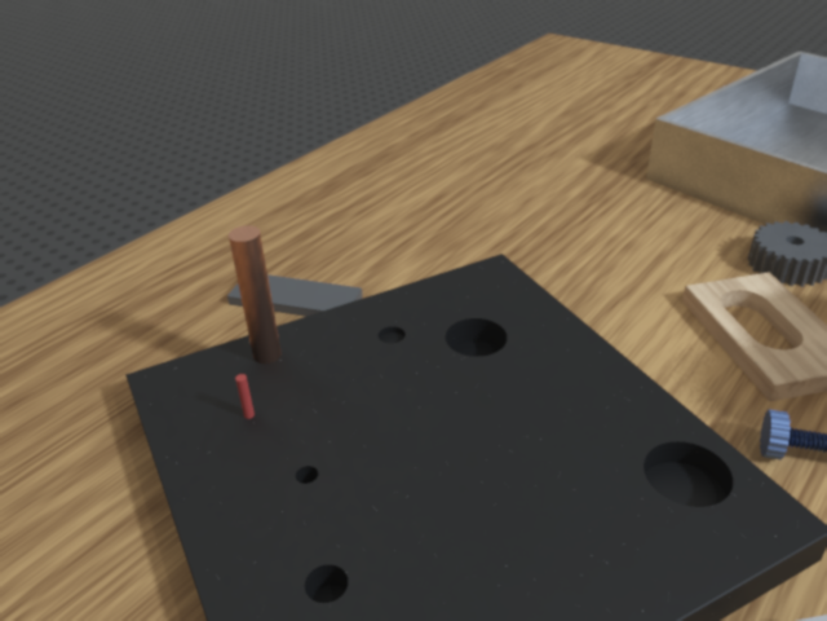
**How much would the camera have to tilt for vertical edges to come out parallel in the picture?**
Approximately 36 degrees.

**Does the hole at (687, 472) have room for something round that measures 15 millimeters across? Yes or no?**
Yes.

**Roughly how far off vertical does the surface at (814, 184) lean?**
Approximately 0 degrees.

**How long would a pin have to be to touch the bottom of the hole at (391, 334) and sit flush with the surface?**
Approximately 4 millimeters.

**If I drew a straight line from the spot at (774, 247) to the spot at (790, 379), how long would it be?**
Approximately 101 millimeters.

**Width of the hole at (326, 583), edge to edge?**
Approximately 14 millimeters.

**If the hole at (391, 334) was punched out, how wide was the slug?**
Approximately 13 millimeters.

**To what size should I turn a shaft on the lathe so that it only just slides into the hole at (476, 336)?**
Approximately 29 millimeters.

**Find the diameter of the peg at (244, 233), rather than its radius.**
Approximately 13 millimeters.

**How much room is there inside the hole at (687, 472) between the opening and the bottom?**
Approximately 12 millimeters.

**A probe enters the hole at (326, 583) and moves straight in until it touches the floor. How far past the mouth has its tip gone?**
Approximately 12 millimeters.

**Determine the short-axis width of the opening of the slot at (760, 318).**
Approximately 24 millimeters.

